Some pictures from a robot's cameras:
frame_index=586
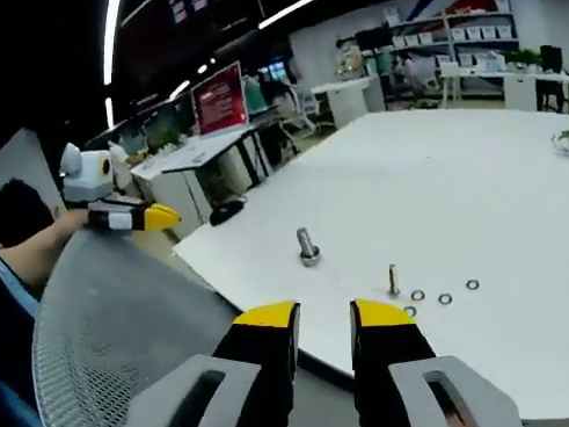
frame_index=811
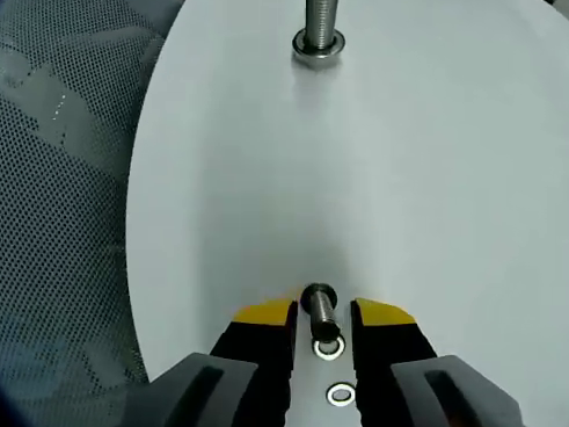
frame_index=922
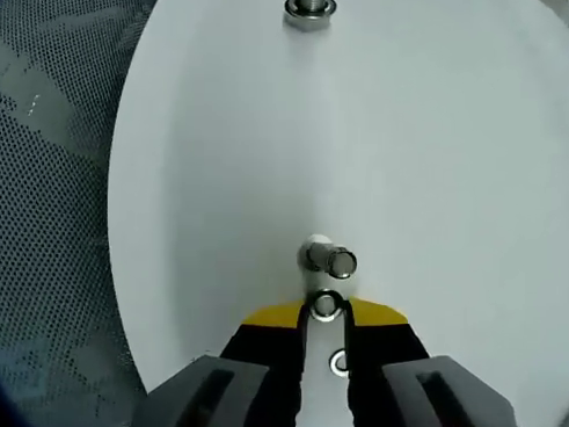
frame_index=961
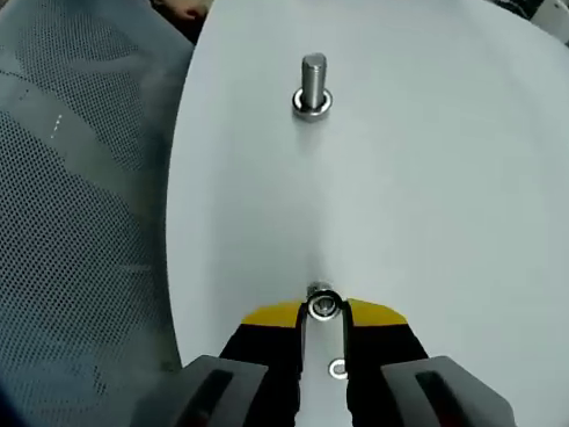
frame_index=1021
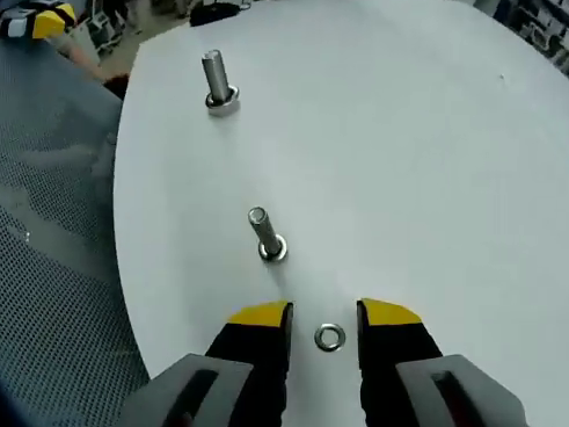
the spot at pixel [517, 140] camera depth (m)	0.20
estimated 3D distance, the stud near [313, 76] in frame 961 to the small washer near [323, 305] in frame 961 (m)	0.16
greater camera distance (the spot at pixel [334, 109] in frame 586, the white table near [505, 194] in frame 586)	spot at pixel [334, 109] in frame 586
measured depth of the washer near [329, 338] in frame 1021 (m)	0.14
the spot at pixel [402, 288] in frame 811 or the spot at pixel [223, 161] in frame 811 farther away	spot at pixel [223, 161] in frame 811
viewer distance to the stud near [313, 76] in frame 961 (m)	0.17
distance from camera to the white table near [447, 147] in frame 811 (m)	0.14
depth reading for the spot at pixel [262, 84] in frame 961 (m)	0.24
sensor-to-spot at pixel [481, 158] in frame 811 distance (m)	0.14
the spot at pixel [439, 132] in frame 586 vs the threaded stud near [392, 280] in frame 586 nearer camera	threaded stud near [392, 280] in frame 586
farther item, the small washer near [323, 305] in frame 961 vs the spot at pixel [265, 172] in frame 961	spot at pixel [265, 172] in frame 961
